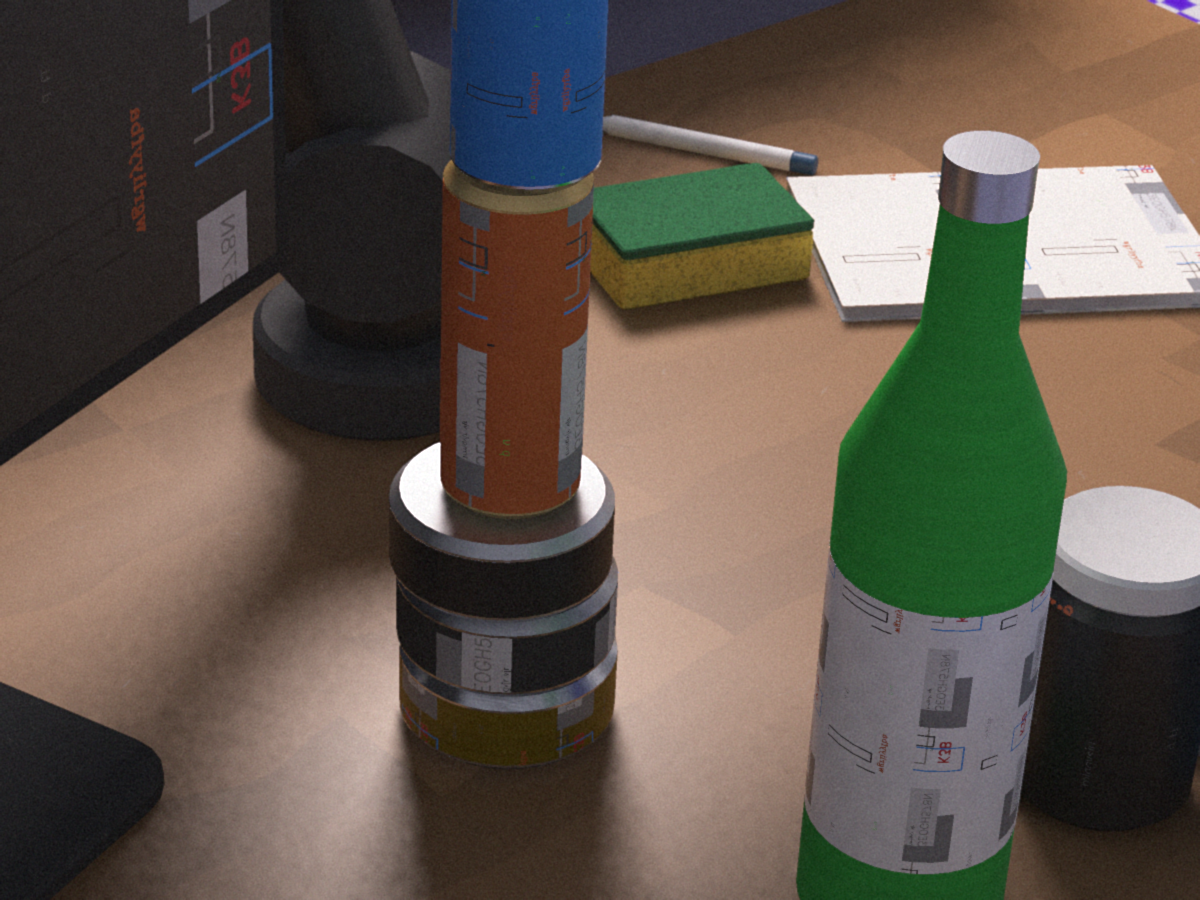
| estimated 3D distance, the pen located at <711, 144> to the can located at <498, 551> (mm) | 546 |
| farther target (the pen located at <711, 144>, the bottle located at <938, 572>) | pen |
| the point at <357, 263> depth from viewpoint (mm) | 1263 |
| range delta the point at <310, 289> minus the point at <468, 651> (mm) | 193 |
